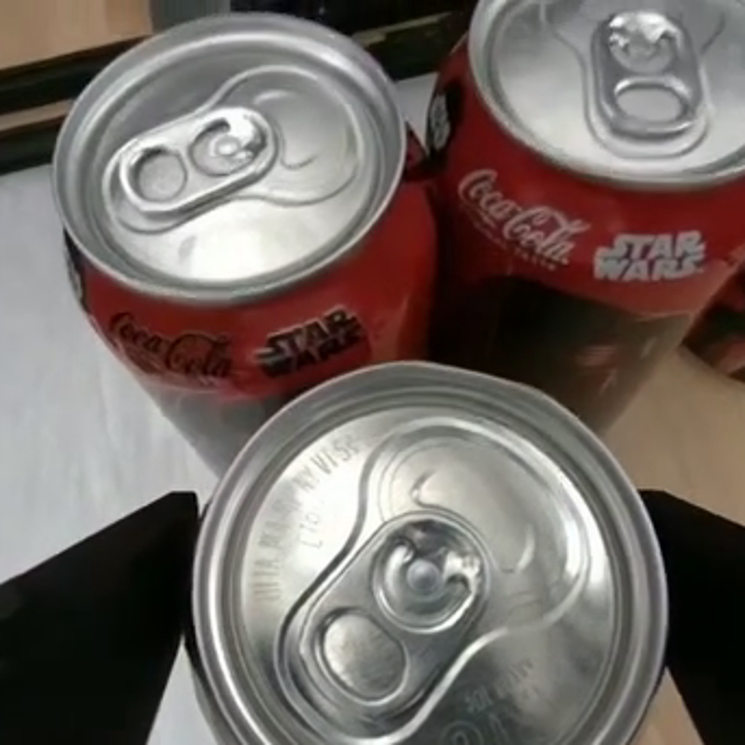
[request] In the tool frame, what's the up-or-down component of the offset to the red canned beverage at (x=250, y=229) from the tool axis?
[reply] 4.4 centimetres up
[request] Which way must you shift to be aligned with the red canned beverage at (x=250, y=229): left or right?
[reply] Left
[request] Forward gap along the gripper's axis between gripper tips and the red canned beverage at (x=250, y=229)?
[reply] 0.5 centimetres
[request] Please tell me the depth of the silver can at (x=433, y=598) as seen from the camera.
[reply] 8.0 centimetres
